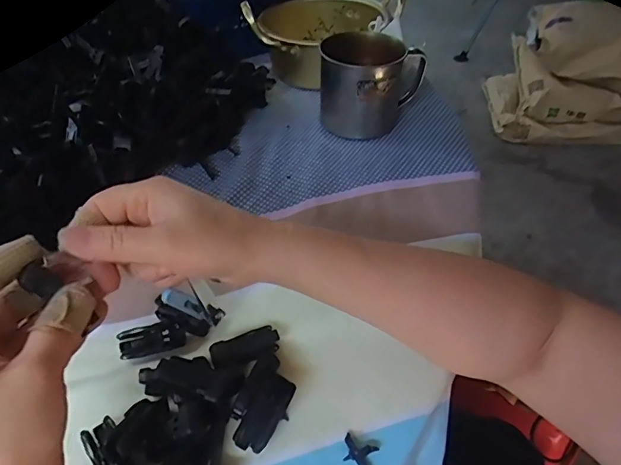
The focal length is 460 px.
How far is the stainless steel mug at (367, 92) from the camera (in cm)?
51.7
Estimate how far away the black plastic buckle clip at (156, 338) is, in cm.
33.6
